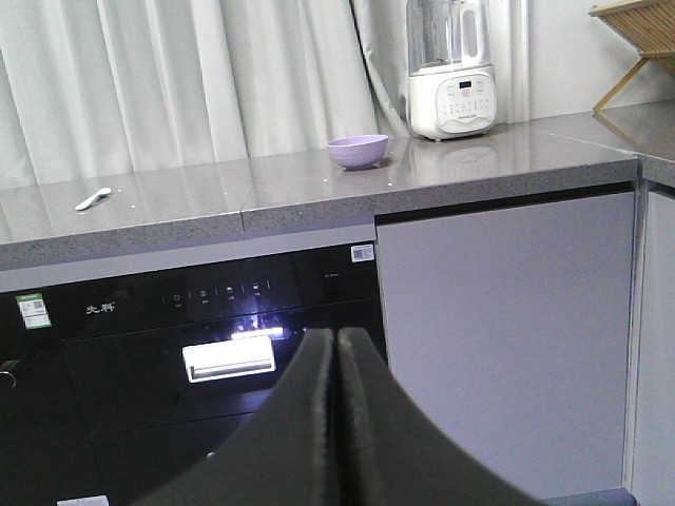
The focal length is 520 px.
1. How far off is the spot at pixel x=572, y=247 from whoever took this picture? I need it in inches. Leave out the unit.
37.7
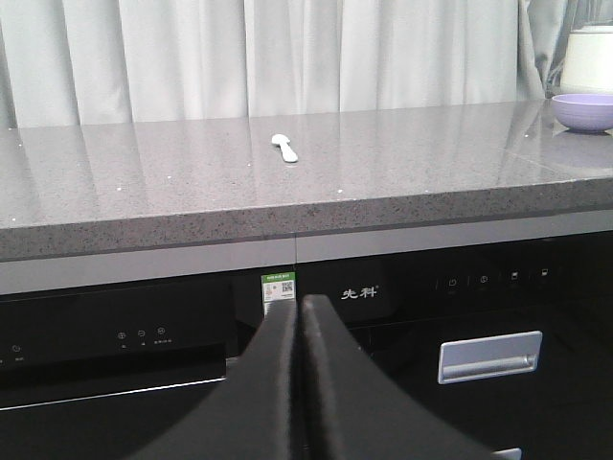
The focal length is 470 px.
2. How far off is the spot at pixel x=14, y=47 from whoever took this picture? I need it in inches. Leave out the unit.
41.3
